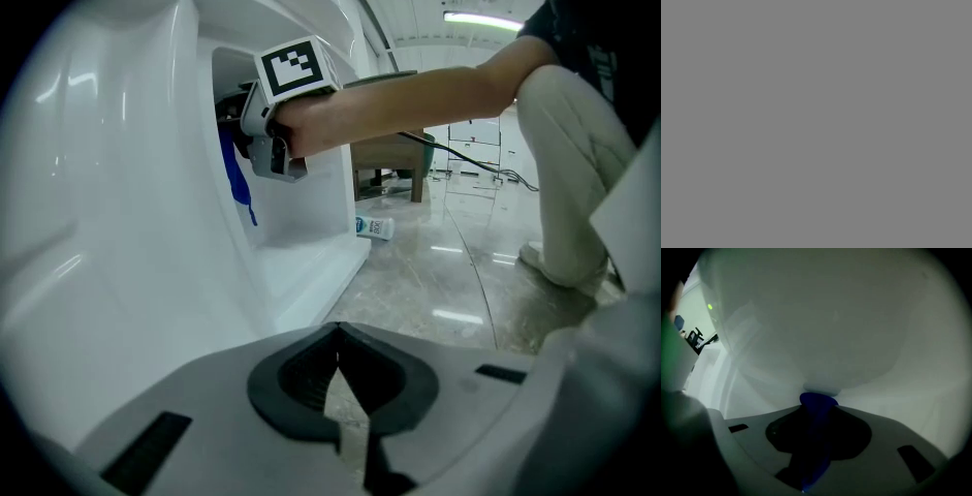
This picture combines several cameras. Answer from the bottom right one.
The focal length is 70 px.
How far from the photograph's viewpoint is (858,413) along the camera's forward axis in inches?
2.63

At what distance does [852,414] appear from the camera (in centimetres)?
6.6

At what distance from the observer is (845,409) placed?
0.277 feet

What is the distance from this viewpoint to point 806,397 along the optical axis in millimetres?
105

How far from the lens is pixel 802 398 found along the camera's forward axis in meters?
0.105
